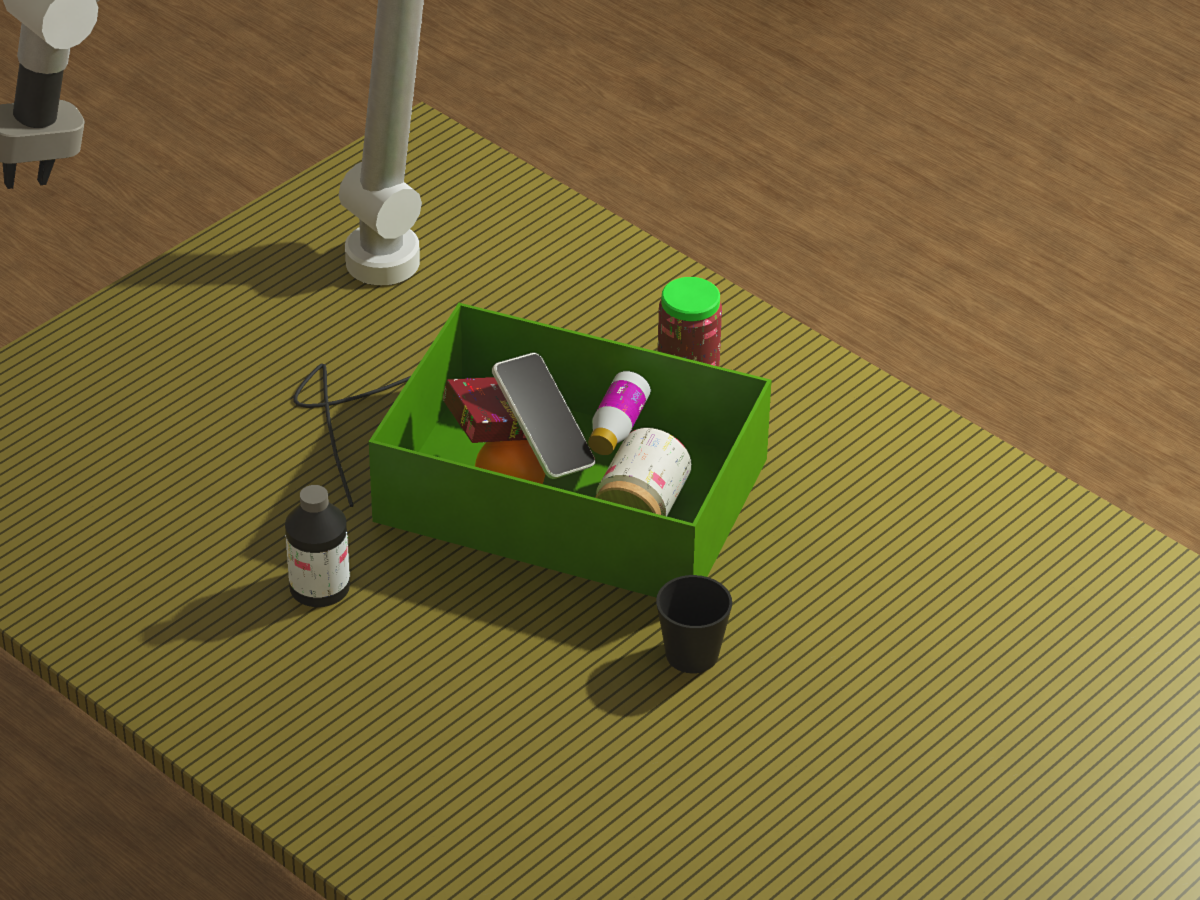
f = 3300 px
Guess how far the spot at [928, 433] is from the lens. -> 3.83 m
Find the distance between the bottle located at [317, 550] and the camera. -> 3.54 m
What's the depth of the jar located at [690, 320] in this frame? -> 3.82 m
